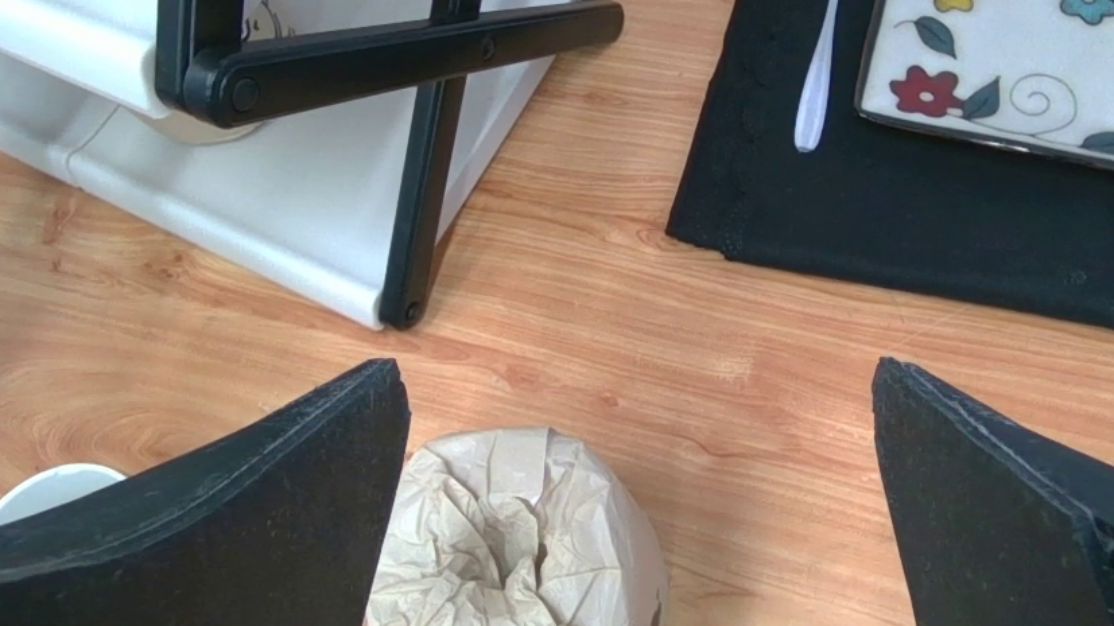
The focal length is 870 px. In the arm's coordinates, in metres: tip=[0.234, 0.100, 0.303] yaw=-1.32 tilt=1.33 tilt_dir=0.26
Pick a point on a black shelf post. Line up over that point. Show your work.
Black shelf post: pixel (235, 82)
Where the gripper would land: (692, 580)
Gap right in the image ~ -0.135 m
Gap up in the image ~ 0.127 m
Image right, in the arm's axes = (cos(yaw), sin(yaw)) = (cos(-1.32), sin(-1.32)) = (0.248, -0.969)
Image up, in the arm's axes = (-sin(yaw), cos(yaw)) = (0.969, 0.248)
Move = gap right * image right + gap up * image up = -0.135 * (0.248, -0.969) + 0.127 * (0.969, 0.248) = (0.090, 0.162) m
New position = tip + move = (0.234, 0.100) + (0.090, 0.162) = (0.324, 0.262) m
Distance to move = sqrt(0.090**2 + 0.162**2) = 0.185 m
Lined up before the move (within 0.02 m)? 0.185 >= 0.02, so no
